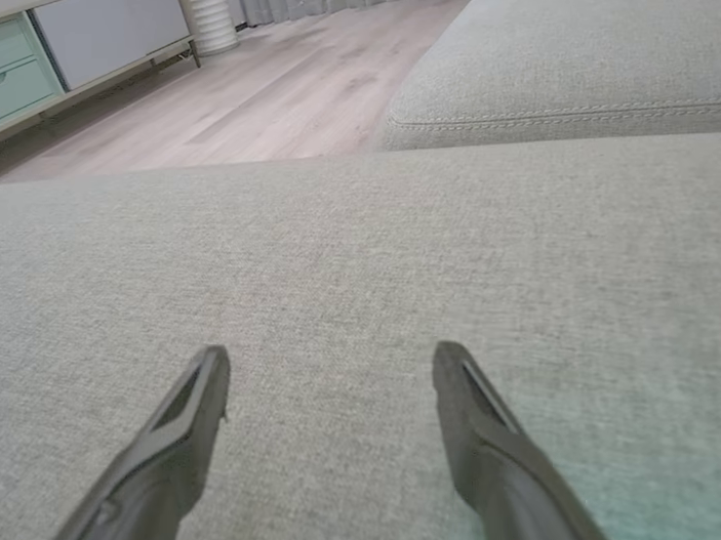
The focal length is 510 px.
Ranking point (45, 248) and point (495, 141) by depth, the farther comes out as point (495, 141).
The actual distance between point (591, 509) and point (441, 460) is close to 2.8 cm.
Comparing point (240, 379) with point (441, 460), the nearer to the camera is point (441, 460).
